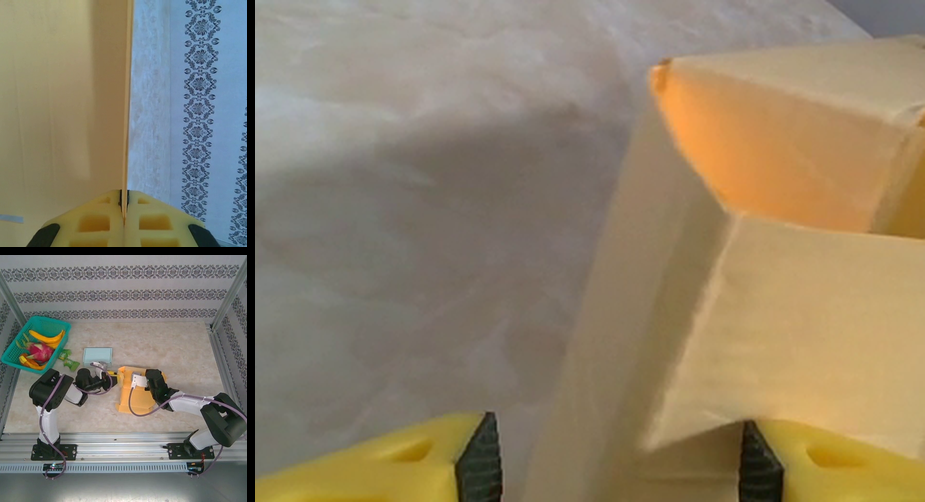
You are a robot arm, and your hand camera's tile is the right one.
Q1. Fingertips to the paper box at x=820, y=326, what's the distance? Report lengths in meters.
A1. 0.029

